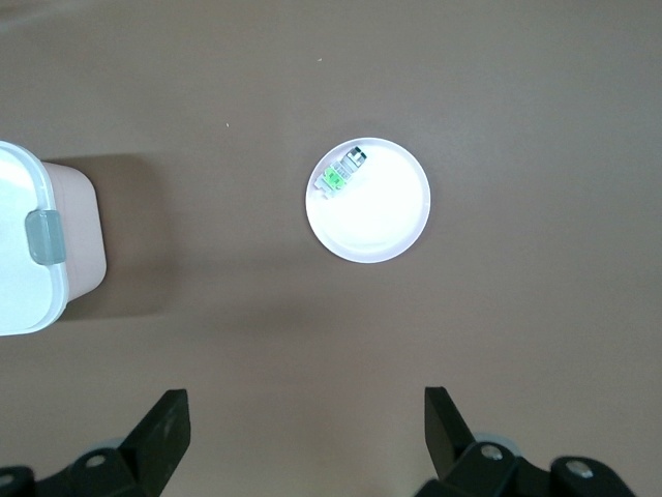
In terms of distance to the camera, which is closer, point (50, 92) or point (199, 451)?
point (50, 92)

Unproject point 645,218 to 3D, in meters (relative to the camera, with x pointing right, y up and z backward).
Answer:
(0.473, 0.047, -0.599)

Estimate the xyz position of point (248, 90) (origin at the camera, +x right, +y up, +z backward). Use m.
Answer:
(-0.126, 0.238, -0.596)

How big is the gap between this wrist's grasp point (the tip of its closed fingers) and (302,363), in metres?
0.50

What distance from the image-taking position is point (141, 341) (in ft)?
2.15

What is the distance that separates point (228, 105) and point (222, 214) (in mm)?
165

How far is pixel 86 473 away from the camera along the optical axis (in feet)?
0.33

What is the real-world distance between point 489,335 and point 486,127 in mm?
320

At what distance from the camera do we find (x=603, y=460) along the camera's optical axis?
65.3 cm

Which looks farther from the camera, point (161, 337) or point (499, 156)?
point (161, 337)

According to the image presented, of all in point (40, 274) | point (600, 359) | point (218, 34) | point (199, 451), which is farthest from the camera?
point (199, 451)

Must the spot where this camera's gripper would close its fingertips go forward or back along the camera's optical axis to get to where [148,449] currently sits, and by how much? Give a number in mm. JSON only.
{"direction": "back", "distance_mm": 48}

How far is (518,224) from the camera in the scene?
607mm

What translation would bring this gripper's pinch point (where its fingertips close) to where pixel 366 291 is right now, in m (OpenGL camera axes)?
(0.063, -0.005, -0.466)

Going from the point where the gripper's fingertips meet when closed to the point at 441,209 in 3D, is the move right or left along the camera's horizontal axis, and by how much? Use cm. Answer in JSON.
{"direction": "right", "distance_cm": 17.5}

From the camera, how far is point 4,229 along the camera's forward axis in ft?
1.56

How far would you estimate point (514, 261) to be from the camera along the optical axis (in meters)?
0.61

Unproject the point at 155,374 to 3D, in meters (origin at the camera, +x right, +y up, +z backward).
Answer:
(-0.295, -0.206, -0.661)

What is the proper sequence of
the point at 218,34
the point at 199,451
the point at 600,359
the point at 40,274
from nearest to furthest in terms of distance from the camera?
1. the point at 40,274
2. the point at 218,34
3. the point at 600,359
4. the point at 199,451

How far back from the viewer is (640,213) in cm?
59.8

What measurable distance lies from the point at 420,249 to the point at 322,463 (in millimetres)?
396

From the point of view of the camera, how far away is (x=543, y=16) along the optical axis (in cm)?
56.7

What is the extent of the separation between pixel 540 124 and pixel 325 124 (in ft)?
1.04

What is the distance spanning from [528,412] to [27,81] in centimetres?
94.3

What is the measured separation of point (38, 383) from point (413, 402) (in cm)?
63.0

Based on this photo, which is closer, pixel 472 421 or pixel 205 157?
pixel 205 157

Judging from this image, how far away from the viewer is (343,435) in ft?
2.18
